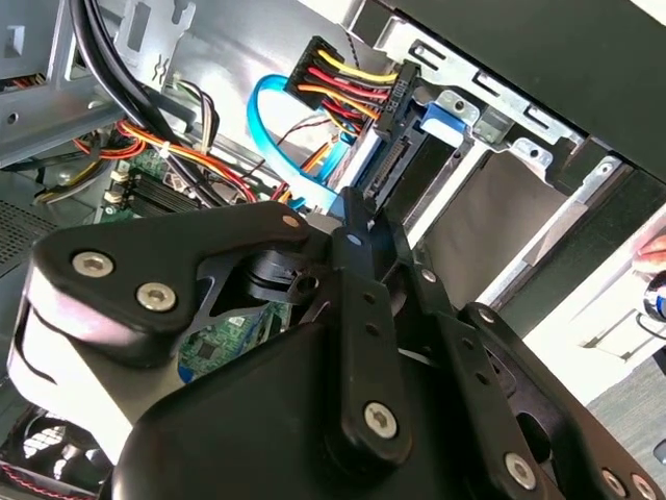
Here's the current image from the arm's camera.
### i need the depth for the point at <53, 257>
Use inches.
about 2.7 in

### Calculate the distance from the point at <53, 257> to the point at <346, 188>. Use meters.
about 0.112 m

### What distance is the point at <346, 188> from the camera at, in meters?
about 0.164 m

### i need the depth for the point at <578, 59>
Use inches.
about 5.1 in

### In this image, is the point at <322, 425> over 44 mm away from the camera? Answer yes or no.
yes

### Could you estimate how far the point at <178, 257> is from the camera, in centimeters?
about 8.1 cm

